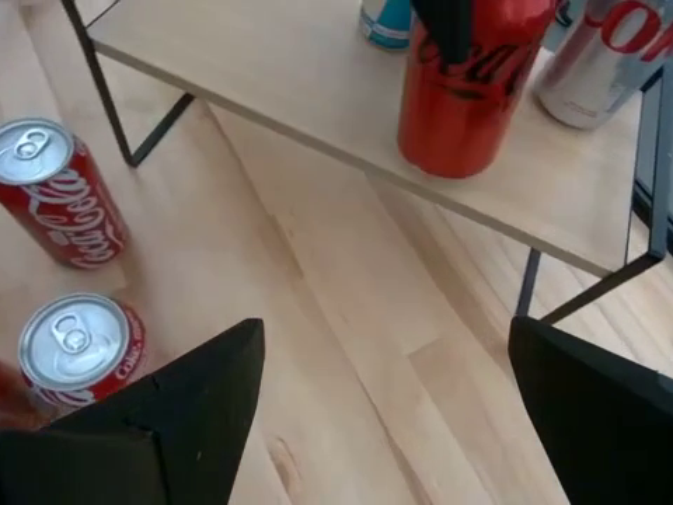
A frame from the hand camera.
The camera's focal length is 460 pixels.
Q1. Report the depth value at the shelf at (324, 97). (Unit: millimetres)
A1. Depth: 327 millimetres.

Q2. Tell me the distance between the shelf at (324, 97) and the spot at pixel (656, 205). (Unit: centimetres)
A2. Somewhere around 23.2 centimetres.

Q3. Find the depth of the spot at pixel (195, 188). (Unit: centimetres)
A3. Around 44.4 centimetres.

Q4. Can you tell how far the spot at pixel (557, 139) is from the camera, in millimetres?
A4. It's roughly 343 millimetres from the lens.

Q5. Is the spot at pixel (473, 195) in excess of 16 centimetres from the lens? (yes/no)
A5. Yes

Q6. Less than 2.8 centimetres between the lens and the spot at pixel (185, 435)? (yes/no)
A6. No

